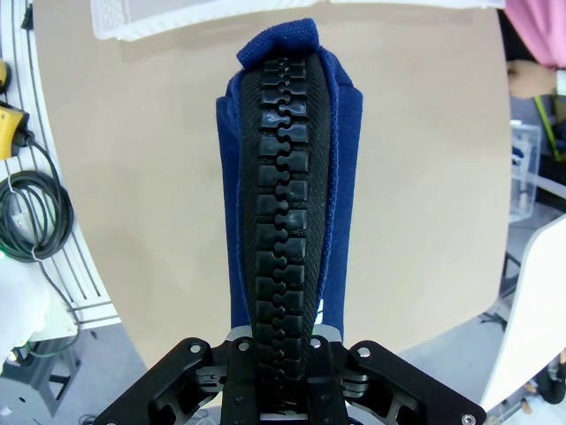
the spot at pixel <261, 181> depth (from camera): 0.079 m.
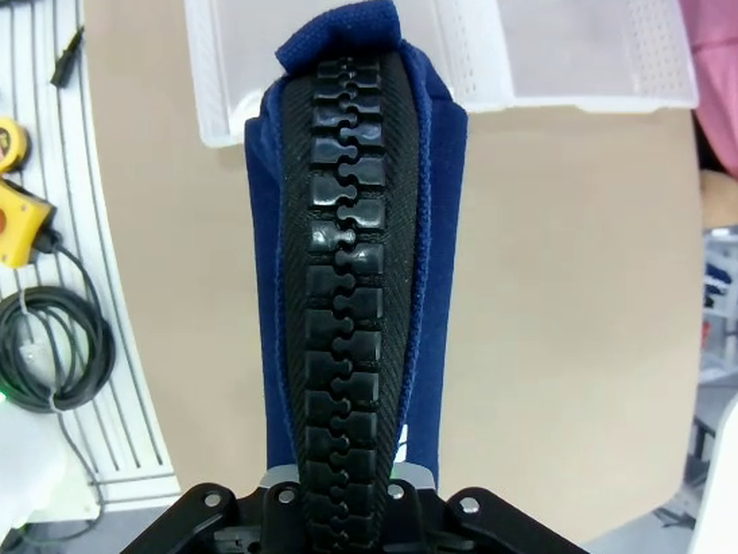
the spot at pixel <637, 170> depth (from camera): 0.442 m.
